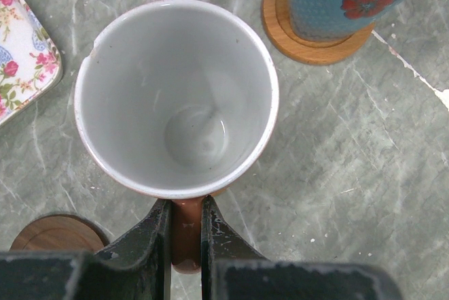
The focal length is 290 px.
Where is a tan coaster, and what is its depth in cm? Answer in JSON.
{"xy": [58, 231], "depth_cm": 23.9}
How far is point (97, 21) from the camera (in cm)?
25.2
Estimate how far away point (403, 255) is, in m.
0.223
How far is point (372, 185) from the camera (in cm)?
22.8
